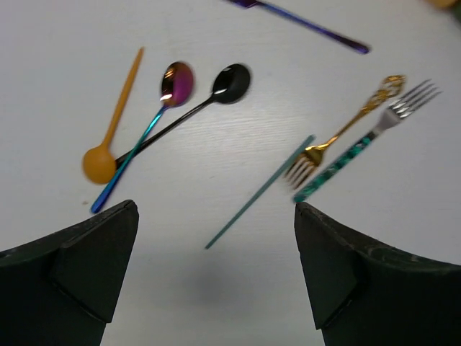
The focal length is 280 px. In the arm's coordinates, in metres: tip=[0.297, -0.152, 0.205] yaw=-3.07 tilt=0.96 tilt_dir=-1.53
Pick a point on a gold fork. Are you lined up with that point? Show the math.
Gold fork: at (310, 160)
Spot straight below the gripper: (213, 201)
Error right in the picture ≈ 0.118 m
Error up in the picture ≈ 0.051 m
Picture right, in the arm's axes = (cos(yaw), sin(yaw)) = (cos(-3.07), sin(-3.07)) = (-0.997, -0.072)
Picture up, in the arm's axes = (-sin(yaw), cos(yaw)) = (0.072, -0.997)
Move = error right × picture right + error up × picture up = 0.118 × (-0.997, -0.072) + 0.051 × (0.072, -0.997) = (-0.114, -0.059) m
Target = tip + move = (0.297, -0.152) + (-0.114, -0.059) = (0.183, -0.211) m
Length of the move = √((-0.114)² + (-0.059)²) = 0.128 m
Lined up (within 0.02 m)? 0.128 ≥ 0.02, so no
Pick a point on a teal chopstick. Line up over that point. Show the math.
Teal chopstick: at (289, 162)
Spot straight below the gripper: (213, 201)
Error right in the picture ≈ 0.092 m
Error up in the picture ≈ 0.048 m
Picture right, in the arm's axes = (cos(yaw), sin(yaw)) = (cos(-3.07), sin(-3.07)) = (-0.997, -0.072)
Picture up, in the arm's axes = (-sin(yaw), cos(yaw)) = (0.072, -0.997)
Move = error right × picture right + error up × picture up = 0.092 × (-0.997, -0.072) + 0.048 × (0.072, -0.997) = (-0.088, -0.054) m
Target = tip + move = (0.297, -0.152) + (-0.088, -0.054) = (0.209, -0.206) m
Length of the move = √((-0.088)² + (-0.054)²) = 0.103 m
Lined up before the move (within 0.02 m)? 0.103 ≥ 0.02, so no
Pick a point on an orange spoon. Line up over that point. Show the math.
Orange spoon: at (98, 162)
Spot straight below the gripper: (213, 201)
Error right in the picture ≈ -0.136 m
Error up in the picture ≈ 0.045 m
Picture right, in the arm's axes = (cos(yaw), sin(yaw)) = (cos(-3.07), sin(-3.07)) = (-0.997, -0.072)
Picture up, in the arm's axes = (-sin(yaw), cos(yaw)) = (0.072, -0.997)
Move = error right × picture right + error up × picture up = -0.136 × (-0.997, -0.072) + 0.045 × (0.072, -0.997) = (0.139, -0.035) m
Target = tip + move = (0.297, -0.152) + (0.139, -0.035) = (0.436, -0.187) m
Length of the move = √(0.139² + (-0.035)²) = 0.143 m
Lined up before the move (within 0.02 m)? 0.143 ≥ 0.02, so no
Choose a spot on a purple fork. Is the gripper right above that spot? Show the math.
Purple fork: at (359, 47)
Spot straight below the gripper: (213, 201)
Error right in the picture ≈ 0.181 m
Error up in the picture ≈ 0.194 m
Picture right, in the arm's axes = (cos(yaw), sin(yaw)) = (cos(-3.07), sin(-3.07)) = (-0.997, -0.072)
Picture up, in the arm's axes = (-sin(yaw), cos(yaw)) = (0.072, -0.997)
Move = error right × picture right + error up × picture up = 0.181 × (-0.997, -0.072) + 0.194 × (0.072, -0.997) = (-0.166, -0.206) m
Target = tip + move = (0.297, -0.152) + (-0.166, -0.206) = (0.131, -0.358) m
Length of the move = √((-0.166)² + (-0.206)²) = 0.265 m
Lined up (within 0.02 m)? 0.265 ≥ 0.02, so no
